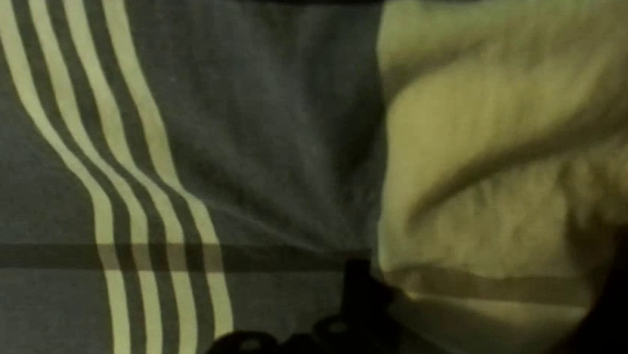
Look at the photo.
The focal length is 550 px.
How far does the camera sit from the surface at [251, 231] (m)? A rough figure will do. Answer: 0.16 m
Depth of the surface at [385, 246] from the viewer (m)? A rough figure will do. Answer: 0.13 m
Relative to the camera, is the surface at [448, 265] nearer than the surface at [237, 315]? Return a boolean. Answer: true
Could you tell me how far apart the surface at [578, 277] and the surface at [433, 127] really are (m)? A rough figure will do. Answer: 0.05 m
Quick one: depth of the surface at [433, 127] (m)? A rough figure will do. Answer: 0.12 m
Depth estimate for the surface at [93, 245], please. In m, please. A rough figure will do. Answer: 0.18 m
